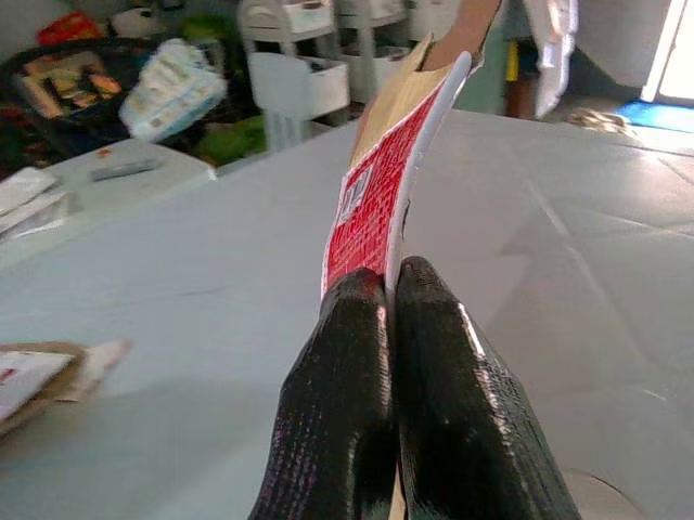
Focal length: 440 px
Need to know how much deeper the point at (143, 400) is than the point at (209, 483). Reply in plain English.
37 millimeters farther.

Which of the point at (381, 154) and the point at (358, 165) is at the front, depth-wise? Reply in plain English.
Going with the point at (381, 154).

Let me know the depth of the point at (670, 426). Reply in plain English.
Somewhere near 169 millimeters.

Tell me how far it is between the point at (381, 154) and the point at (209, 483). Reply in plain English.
138 millimeters

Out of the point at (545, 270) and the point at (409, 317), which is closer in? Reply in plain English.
Should be the point at (409, 317).

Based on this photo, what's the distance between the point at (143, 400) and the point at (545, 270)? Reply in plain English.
The distance is about 224 millimeters.

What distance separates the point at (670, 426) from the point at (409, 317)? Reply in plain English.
It's about 160 millimeters.

